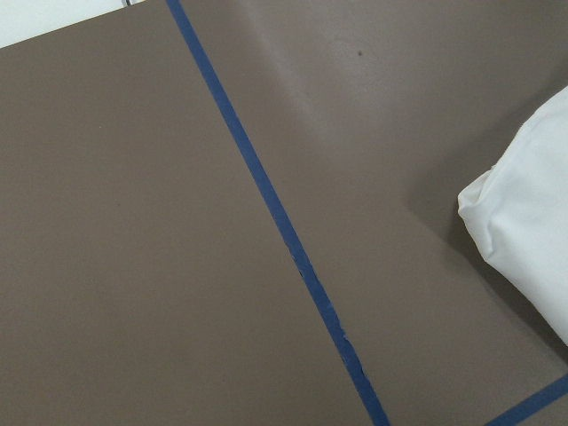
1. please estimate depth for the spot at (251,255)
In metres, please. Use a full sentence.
The camera is separated from the spot at (251,255) by 0.291 m.
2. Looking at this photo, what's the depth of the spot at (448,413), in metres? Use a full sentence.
Along the camera's viewing axis, the spot at (448,413) is 0.270 m out.
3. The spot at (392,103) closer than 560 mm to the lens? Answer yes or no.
yes
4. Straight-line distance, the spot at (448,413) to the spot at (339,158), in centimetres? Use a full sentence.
Measured point to point, the spot at (448,413) and the spot at (339,158) are 19.1 cm apart.
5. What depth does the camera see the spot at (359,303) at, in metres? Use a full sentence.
Along the camera's viewing axis, the spot at (359,303) is 0.286 m out.
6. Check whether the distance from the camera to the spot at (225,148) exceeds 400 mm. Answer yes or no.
no
